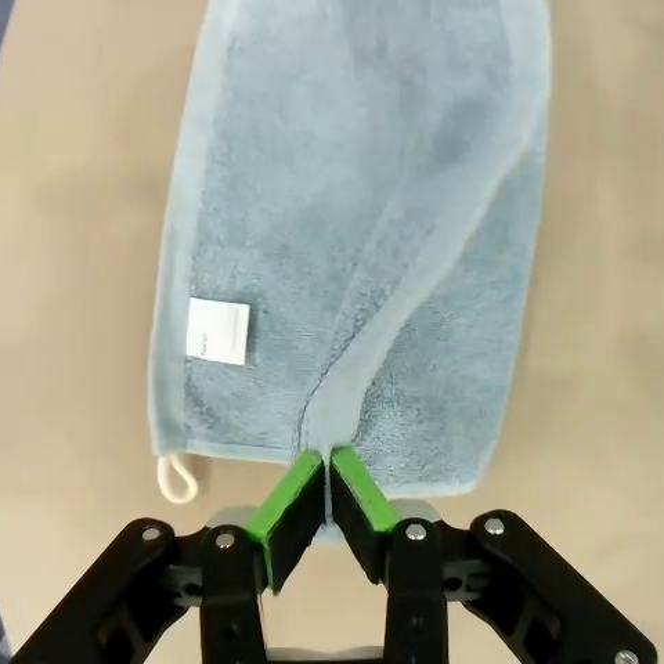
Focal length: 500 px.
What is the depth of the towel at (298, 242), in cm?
26.5
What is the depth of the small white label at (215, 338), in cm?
25.4
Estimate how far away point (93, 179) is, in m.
0.249
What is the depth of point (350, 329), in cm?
25.3
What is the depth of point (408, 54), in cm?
23.3
